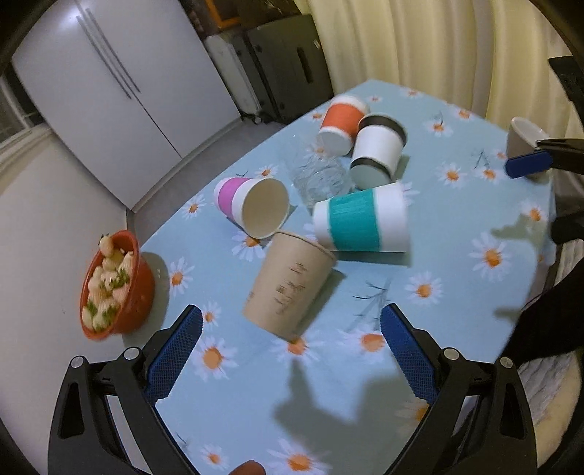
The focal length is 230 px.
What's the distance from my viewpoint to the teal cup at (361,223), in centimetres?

Approx. 19.9 cm.

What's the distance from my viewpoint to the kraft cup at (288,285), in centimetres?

Approx. 19.1 cm.

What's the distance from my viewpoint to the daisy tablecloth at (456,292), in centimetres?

Approx. 18.8 cm.

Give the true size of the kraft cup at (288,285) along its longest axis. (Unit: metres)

Approx. 0.088 m.

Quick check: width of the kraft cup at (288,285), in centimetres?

Approx. 6.0 cm.

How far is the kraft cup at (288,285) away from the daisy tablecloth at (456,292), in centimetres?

Approx. 17.7 cm.

